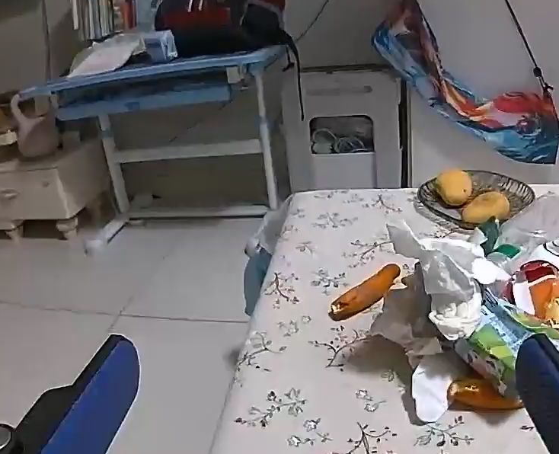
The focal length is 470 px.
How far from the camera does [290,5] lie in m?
1.464

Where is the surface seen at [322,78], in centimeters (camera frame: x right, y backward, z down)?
(12.3, -134.0, -44.1)

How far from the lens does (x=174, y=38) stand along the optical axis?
113.0 cm

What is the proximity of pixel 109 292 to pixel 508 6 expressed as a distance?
1422mm

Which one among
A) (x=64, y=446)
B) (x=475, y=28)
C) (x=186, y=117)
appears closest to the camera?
(x=64, y=446)

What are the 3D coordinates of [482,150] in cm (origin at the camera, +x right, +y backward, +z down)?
(62.5, -134.3, -23.5)

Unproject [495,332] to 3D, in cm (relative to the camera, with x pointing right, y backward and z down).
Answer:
(14.4, -28.8, 7.3)

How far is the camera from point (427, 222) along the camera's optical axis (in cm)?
54.9

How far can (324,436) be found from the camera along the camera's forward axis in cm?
29.6

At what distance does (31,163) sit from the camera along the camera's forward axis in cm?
149.8

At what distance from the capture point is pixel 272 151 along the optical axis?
1.521m

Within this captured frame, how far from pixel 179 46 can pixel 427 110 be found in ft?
2.417

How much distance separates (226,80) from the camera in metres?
1.171

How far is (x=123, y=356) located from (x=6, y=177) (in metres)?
1.735

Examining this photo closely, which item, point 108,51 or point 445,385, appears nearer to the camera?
point 445,385

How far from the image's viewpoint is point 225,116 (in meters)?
1.618

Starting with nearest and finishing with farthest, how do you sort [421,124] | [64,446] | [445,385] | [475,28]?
[64,446] < [445,385] < [475,28] < [421,124]

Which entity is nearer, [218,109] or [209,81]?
[209,81]

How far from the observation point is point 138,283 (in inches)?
52.25

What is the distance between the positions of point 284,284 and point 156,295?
880 millimetres

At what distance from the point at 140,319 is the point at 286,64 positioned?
0.846m

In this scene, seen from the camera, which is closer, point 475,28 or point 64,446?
point 64,446

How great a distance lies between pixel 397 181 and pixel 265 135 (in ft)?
1.446
